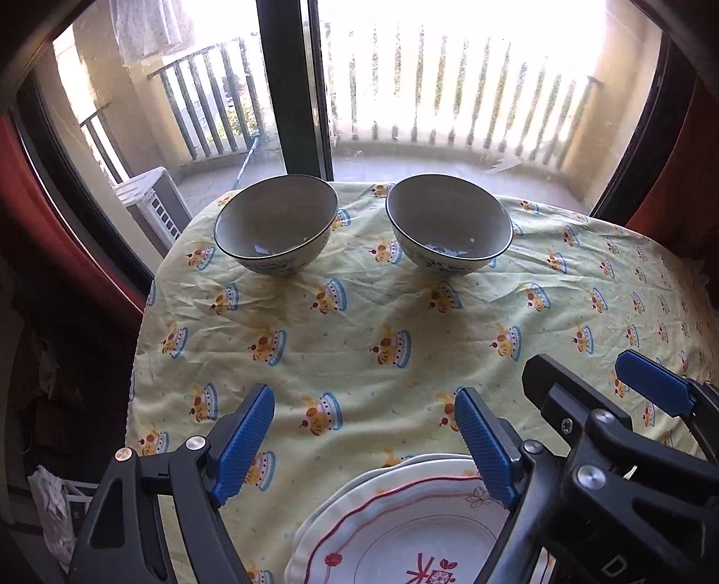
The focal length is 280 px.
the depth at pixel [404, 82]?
1.33 m
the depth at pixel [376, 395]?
0.23 m
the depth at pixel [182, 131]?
1.53 m
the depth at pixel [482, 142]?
1.65 m
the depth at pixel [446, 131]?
1.62 m
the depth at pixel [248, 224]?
0.27 m
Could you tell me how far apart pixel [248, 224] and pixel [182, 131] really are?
2.31 m
